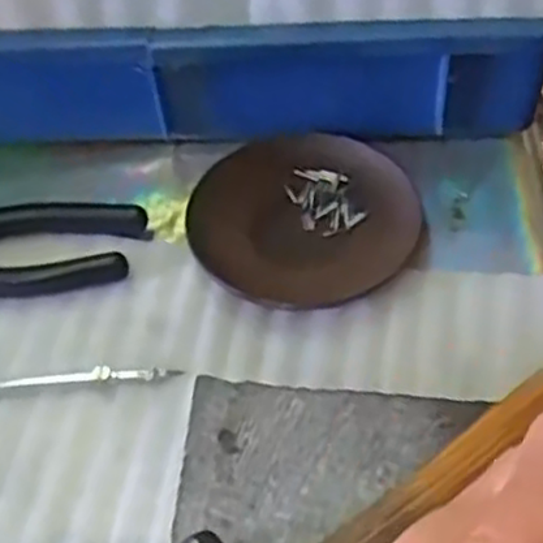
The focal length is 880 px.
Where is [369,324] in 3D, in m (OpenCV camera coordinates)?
(0.046, 0.025, 0.413)

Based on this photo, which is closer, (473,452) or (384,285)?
(473,452)

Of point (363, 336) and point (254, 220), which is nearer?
point (363, 336)

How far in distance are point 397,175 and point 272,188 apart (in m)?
0.067

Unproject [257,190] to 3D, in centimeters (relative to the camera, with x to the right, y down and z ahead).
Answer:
(-0.7, -4.2, 46.6)

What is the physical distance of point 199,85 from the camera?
18.15 inches

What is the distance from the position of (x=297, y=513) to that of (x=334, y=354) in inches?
4.61

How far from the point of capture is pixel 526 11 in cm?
42.7

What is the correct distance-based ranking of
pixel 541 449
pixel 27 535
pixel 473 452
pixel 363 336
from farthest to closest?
pixel 363 336 > pixel 27 535 > pixel 473 452 > pixel 541 449

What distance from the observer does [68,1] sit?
43.5cm

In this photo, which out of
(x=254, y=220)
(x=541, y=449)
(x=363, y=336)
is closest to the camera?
(x=541, y=449)

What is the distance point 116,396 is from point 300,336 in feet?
0.291

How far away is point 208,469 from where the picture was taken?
0.316 m

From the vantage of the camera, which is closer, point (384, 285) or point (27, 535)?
point (27, 535)

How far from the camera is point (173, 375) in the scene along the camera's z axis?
0.406 m

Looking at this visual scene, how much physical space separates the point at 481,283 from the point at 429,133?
0.099 meters

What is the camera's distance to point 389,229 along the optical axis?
45.1 centimetres

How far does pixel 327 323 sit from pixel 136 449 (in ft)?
0.344

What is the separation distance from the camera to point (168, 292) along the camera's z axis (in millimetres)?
434

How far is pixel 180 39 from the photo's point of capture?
436 millimetres

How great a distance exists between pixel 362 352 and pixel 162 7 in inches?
7.62

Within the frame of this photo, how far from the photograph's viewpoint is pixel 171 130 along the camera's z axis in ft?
1.607

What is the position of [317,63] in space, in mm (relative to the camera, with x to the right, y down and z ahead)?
(23, -104, 445)
